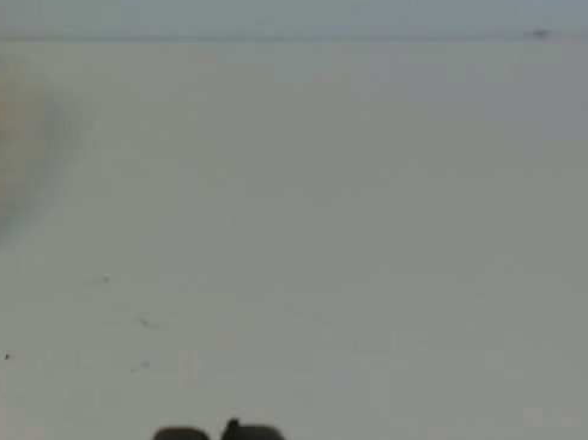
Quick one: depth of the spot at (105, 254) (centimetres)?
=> Approximately 41.0 centimetres.
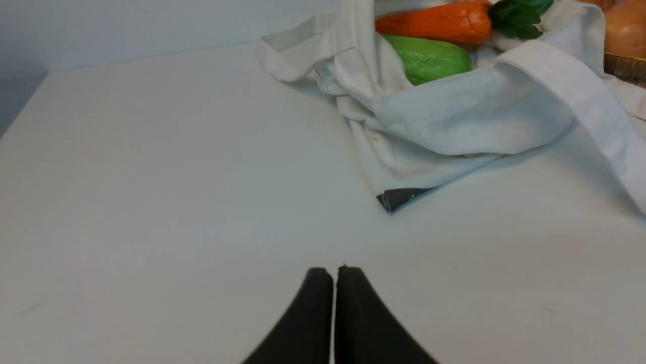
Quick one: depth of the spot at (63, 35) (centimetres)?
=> Approximately 50.5 centimetres.
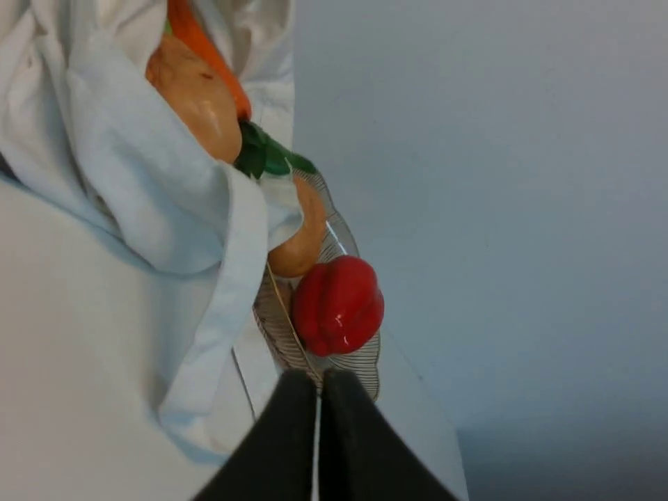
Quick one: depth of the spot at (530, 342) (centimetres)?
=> Approximately 85.5 centimetres.
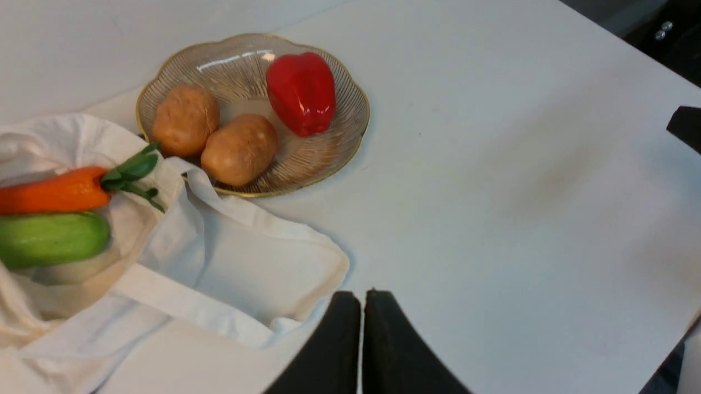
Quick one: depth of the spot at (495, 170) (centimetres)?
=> Approximately 59.9 centimetres.
